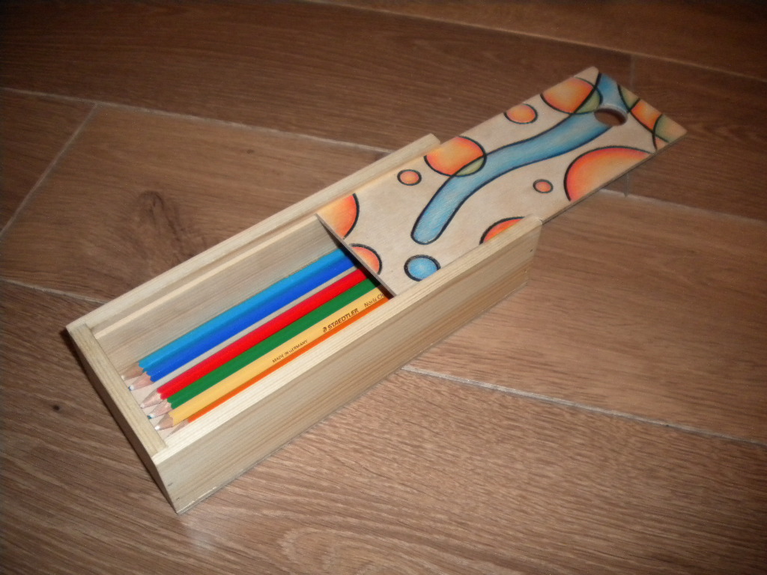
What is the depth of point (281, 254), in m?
0.357
